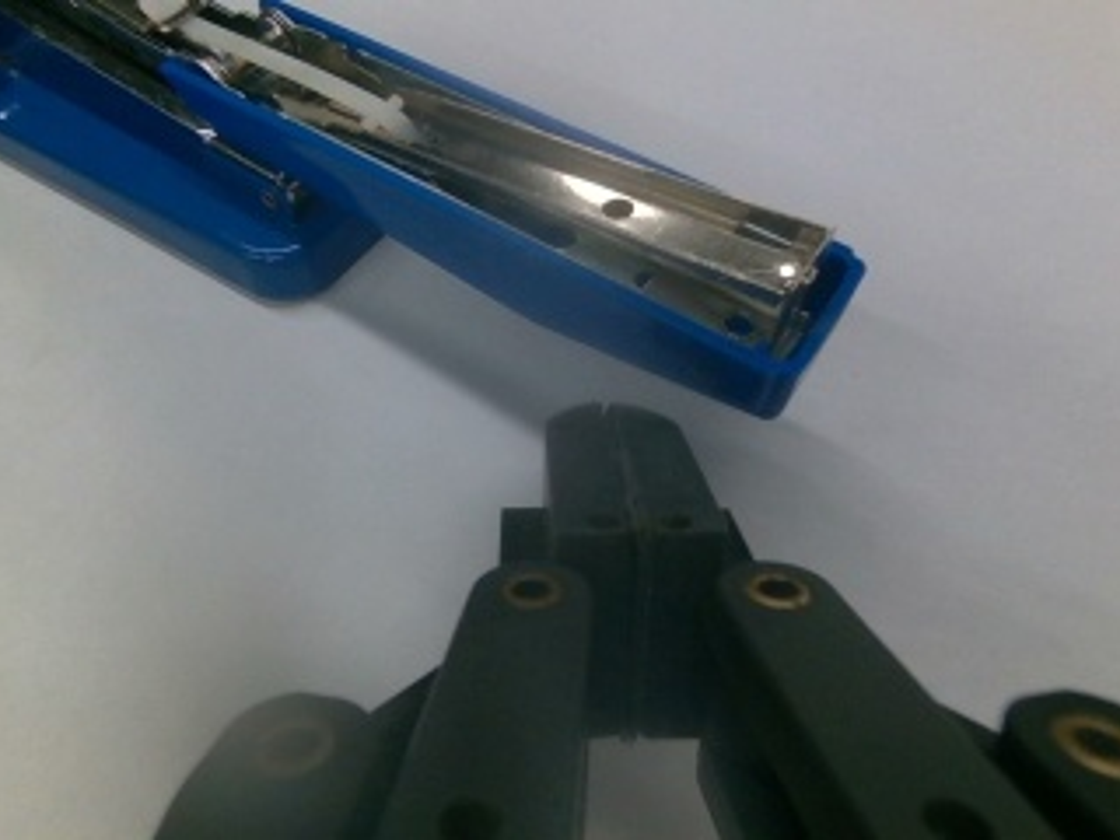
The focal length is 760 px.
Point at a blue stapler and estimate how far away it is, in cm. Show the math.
Pixel: (267, 141)
Endpoints: (288, 298), (391, 49)
Size in the image = sqrt((391 - 288)^2 + (298 - 49)^2) = 269 px
Physical size: about 4.6 cm
Depth = focal length * physical size / size in the image = 760 * 4.6 / 269 = 13.0 cm
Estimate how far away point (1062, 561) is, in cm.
11.5
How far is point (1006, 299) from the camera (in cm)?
14.1
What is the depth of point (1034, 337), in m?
0.137
